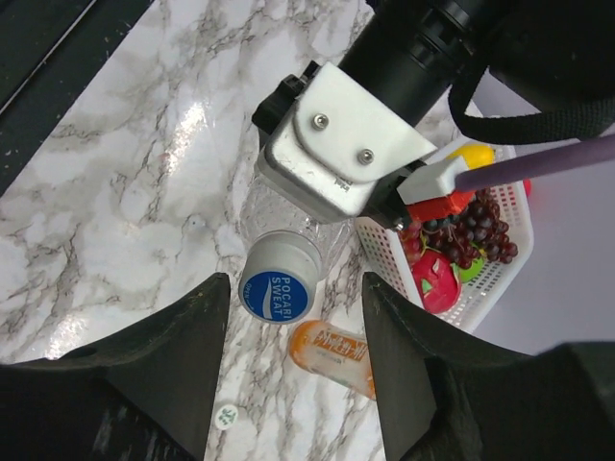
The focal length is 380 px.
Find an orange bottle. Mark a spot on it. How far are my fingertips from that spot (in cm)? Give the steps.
Where the fingertips would meet: pixel (294, 282), depth ≈ 14.9 cm
Orange bottle: pixel (328, 351), depth ≈ 42.5 cm
Forward = object depth − fingertip depth = 42.5 − 14.9 = 27.6 cm
Right of the fingertips ≈ 2.6 cm
Down from the fingertips ≈ 11.4 cm
Distance = √(forward² + right² + down²) = √(27.6² + 2.6² + 11.4²) = 30.0 cm
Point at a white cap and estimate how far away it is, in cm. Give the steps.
Location: (281, 276)
Opposite edges: (267, 321), (294, 232)
Span in pixels = √((294 − 267)² + (321 − 232)²) = 93 px
Actual span ≈ 3.6 cm
Distance = focal length × actual span / span in pixels = 380 × 3.6 / 93 = 14.7 cm
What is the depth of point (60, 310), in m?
0.342
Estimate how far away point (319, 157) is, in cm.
12.8
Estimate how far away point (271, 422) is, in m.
0.476
